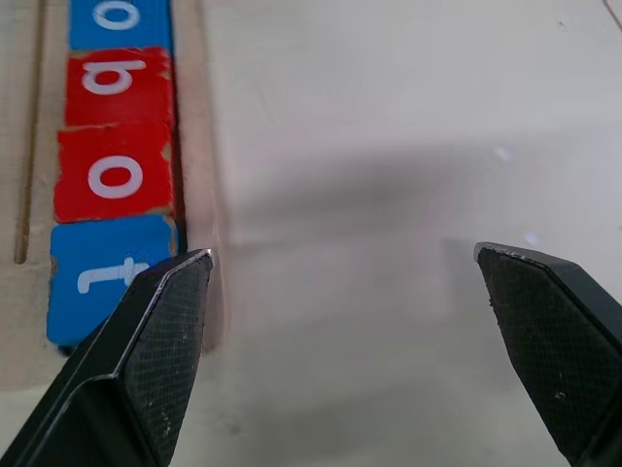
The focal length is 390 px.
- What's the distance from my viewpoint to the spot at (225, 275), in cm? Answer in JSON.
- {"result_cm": 11.3}
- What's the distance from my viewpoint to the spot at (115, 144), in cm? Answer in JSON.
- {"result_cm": 11.3}
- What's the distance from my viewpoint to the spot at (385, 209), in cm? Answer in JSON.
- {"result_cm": 13.1}
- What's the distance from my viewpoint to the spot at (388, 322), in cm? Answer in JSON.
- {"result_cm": 11.6}
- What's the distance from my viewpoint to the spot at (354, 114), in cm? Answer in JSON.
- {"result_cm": 14.4}
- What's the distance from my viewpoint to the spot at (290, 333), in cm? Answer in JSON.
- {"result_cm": 11.2}
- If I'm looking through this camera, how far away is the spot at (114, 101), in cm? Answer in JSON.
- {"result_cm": 11.9}
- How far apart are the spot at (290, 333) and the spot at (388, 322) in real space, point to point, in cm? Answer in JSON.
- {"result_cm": 3.0}
